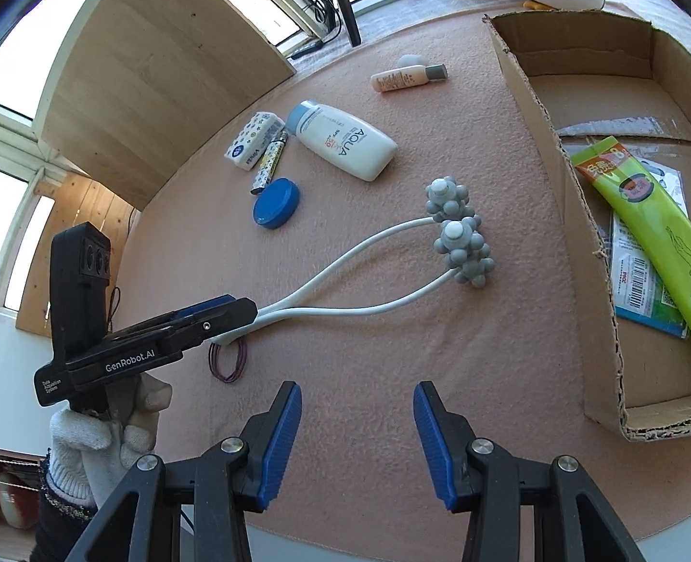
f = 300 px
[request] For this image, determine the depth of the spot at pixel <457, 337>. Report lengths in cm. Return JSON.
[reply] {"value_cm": 15.1}
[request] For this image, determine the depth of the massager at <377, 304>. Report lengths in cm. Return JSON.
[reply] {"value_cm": 18.5}
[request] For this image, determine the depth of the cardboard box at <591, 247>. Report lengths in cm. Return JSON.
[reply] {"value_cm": 7.6}
